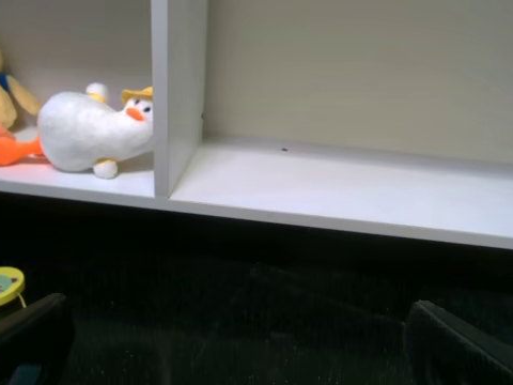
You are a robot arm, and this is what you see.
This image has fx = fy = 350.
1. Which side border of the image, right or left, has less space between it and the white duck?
left
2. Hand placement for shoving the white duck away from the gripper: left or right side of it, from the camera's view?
right
